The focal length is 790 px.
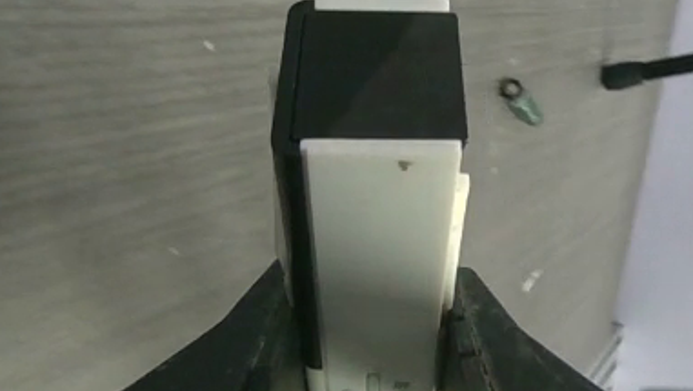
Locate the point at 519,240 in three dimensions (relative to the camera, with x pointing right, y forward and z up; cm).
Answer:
(9.9, 44.2, -2.6)

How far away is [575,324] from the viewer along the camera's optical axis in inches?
24.27

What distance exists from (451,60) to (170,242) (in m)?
0.124

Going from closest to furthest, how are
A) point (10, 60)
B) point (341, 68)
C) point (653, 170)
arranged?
point (341, 68) < point (10, 60) < point (653, 170)

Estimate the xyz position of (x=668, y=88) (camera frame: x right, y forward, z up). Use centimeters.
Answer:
(29.5, 70.3, 9.8)

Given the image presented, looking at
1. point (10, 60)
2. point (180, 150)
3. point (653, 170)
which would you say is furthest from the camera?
point (653, 170)

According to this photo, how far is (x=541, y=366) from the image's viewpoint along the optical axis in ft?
0.310

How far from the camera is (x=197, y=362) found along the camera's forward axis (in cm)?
9.8

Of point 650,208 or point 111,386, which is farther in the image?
point 650,208

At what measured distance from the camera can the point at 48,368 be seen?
0.179 meters

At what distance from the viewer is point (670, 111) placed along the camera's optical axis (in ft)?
2.321

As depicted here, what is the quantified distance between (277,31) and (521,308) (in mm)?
310

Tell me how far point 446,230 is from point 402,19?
0.092 ft

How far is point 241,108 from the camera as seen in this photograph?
21.3 cm

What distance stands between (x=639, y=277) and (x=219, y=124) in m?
0.652

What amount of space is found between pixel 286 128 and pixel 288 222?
0.59 inches

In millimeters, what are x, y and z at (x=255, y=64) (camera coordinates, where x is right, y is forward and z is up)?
(-24, 213, 35)

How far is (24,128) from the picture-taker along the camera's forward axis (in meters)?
0.159

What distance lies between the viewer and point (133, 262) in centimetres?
19.3

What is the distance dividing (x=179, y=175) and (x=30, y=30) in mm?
56

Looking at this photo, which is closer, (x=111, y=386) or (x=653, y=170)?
(x=111, y=386)

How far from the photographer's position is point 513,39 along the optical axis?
364mm

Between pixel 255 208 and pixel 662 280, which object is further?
pixel 662 280
